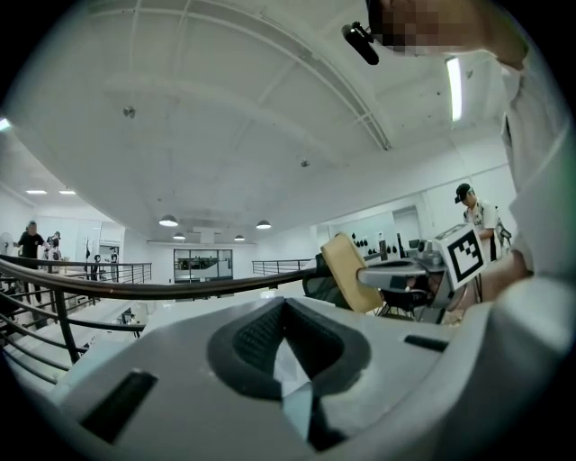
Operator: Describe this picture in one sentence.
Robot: A fisheye view from a gripper shows a bright white room with dark railings, hanging lamps, a tan chair-like object and several people, one of them very close to the camera with a pixelated face.
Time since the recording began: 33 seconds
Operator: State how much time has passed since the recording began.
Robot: 33 seconds
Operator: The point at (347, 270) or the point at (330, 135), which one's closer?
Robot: the point at (347, 270)
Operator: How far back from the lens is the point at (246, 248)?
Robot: 6.30 m
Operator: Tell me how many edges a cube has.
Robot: 12 edges
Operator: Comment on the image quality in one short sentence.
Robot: The wide view is brightly lit but strongly distorted, with dark corners and soft detail.
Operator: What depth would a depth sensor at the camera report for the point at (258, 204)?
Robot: 5.45 m
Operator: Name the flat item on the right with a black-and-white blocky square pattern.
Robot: A fiducial marker
